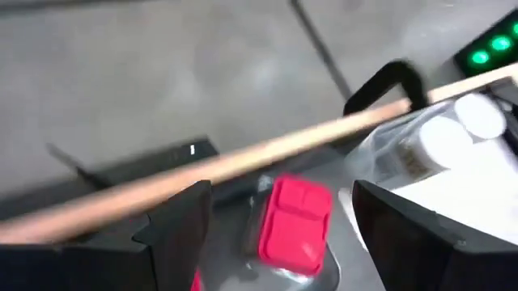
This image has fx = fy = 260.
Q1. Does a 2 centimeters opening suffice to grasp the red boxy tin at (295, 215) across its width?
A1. No

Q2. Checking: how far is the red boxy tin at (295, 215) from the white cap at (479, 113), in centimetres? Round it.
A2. 17 centimeters

